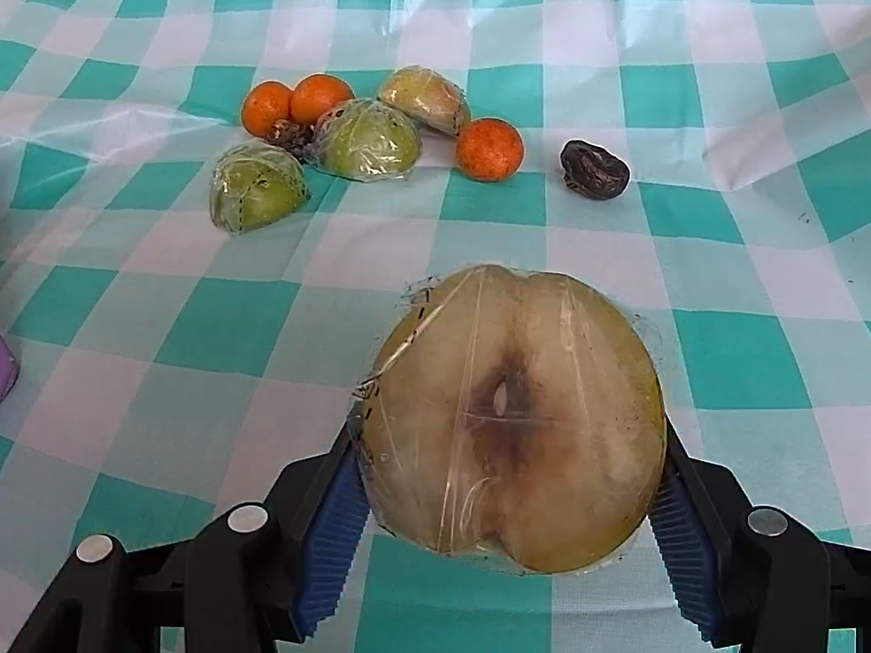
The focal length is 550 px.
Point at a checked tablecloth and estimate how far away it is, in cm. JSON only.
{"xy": [858, 225], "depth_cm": 26.5}
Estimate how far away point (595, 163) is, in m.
0.298
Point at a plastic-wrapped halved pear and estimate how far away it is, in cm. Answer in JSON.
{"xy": [515, 419], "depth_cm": 10.0}
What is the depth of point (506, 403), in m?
0.102
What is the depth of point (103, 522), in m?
0.142
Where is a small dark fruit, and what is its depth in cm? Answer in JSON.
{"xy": [596, 169], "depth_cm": 29.4}
